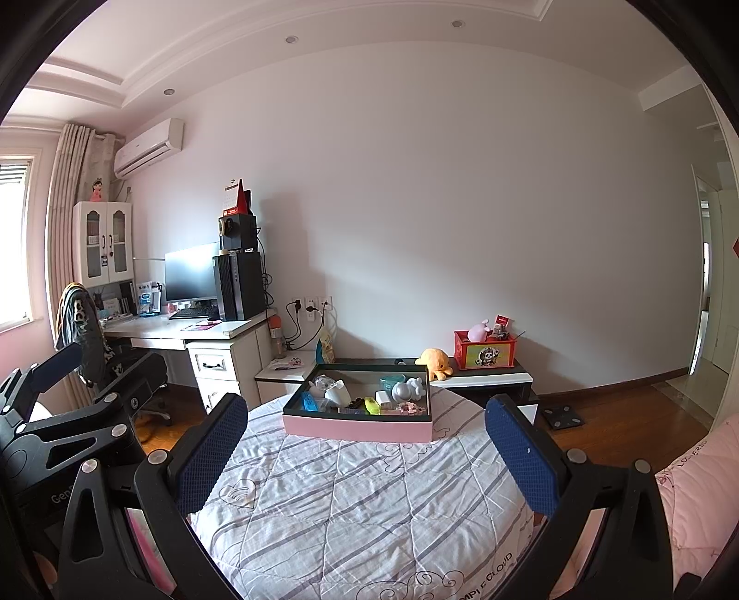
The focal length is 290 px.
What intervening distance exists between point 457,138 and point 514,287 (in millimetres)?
952

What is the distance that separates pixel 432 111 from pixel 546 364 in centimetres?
174.6

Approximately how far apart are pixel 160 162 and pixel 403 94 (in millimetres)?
1937

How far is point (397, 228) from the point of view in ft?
5.04

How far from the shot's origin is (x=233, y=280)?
1362 millimetres

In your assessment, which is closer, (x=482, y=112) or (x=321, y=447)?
(x=321, y=447)

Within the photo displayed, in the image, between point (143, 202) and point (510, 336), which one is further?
point (143, 202)

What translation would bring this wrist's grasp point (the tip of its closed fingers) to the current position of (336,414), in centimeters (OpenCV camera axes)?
(-4.9, 13.6, 35.3)

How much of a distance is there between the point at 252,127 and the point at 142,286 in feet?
5.03

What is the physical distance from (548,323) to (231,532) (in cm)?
184.2

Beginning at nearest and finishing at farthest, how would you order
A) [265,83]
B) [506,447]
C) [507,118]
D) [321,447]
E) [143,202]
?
[506,447] → [321,447] → [507,118] → [265,83] → [143,202]

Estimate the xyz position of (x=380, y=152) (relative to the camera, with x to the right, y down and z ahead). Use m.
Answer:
(0.095, -0.954, 1.461)

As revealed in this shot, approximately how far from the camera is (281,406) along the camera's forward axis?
1.964ft

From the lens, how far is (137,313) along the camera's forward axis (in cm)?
183.5

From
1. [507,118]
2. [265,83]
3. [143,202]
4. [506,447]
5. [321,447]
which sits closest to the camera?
[506,447]

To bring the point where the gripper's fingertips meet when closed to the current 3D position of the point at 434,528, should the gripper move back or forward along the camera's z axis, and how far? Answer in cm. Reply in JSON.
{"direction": "forward", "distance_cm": 14.2}

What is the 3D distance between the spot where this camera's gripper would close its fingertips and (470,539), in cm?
28.6

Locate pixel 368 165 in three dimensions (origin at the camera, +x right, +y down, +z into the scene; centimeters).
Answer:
(2.8, -87.0, 148.5)

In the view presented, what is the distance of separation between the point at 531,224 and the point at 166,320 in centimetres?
242.9

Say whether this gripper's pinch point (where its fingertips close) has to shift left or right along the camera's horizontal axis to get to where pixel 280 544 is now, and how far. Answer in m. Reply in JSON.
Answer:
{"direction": "left", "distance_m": 0.102}

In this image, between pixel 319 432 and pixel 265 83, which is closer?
pixel 319 432

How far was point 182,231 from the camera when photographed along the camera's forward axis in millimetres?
1705

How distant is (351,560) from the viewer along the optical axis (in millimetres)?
234

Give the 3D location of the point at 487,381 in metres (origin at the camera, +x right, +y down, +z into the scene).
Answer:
(0.608, 0.317, 1.281)

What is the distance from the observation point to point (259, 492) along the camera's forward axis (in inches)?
13.48

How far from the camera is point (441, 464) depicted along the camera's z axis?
15.46 inches

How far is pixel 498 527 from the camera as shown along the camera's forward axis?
0.25 m
